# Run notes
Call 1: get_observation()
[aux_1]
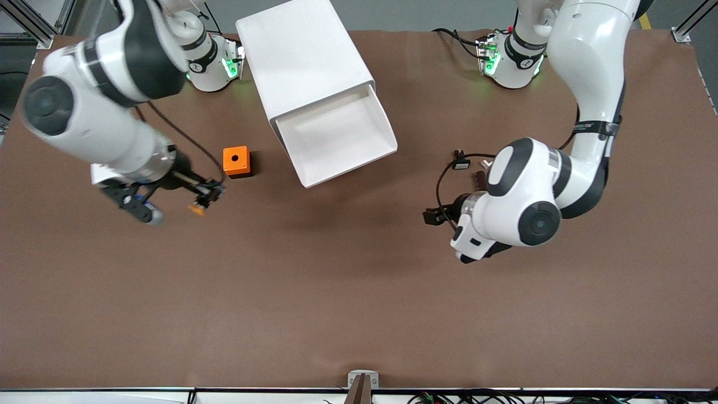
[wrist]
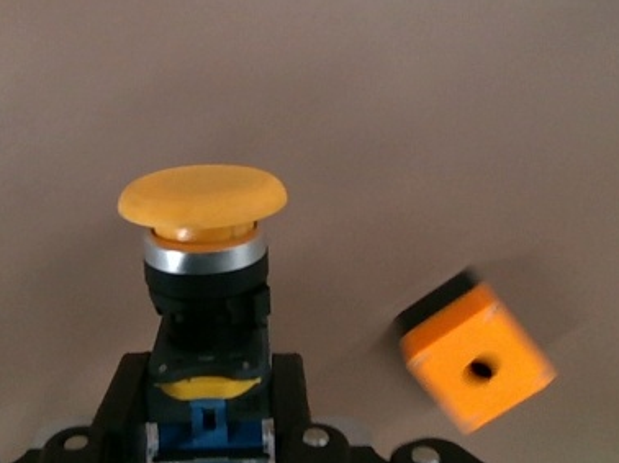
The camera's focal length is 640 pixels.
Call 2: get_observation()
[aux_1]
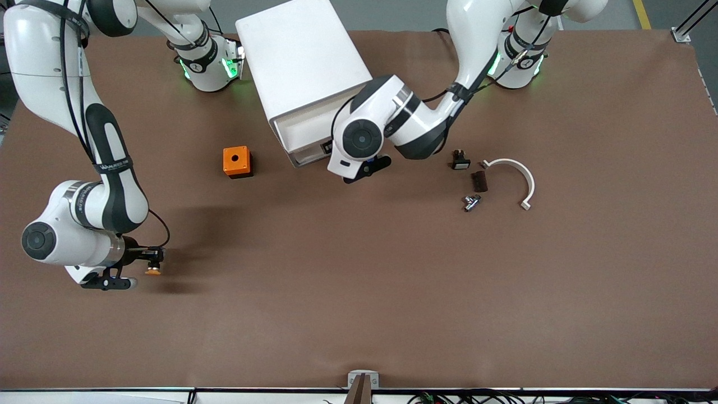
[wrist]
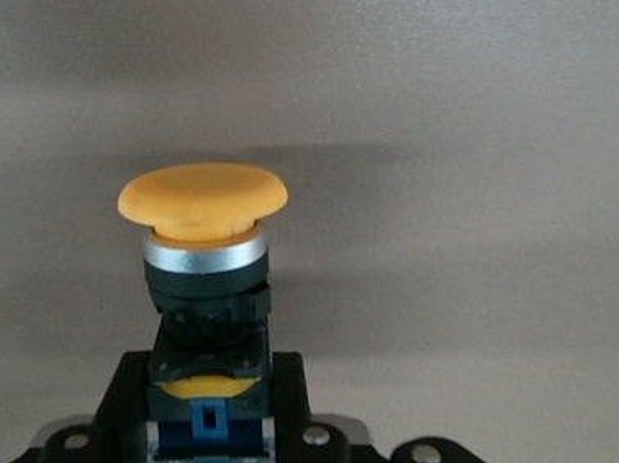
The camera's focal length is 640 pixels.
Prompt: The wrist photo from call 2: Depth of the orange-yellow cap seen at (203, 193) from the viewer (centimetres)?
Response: 14.4 cm

